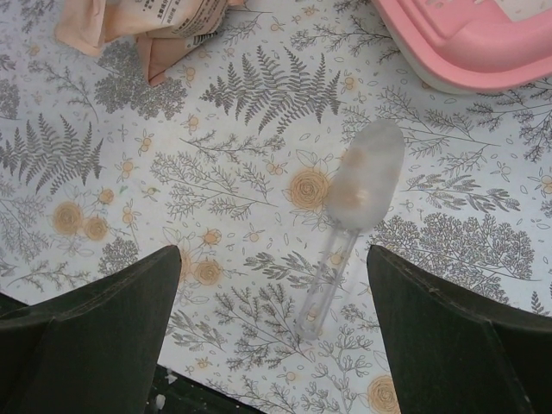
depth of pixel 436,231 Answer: 33.5cm
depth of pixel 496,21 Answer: 25.1cm
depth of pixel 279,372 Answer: 34.9cm
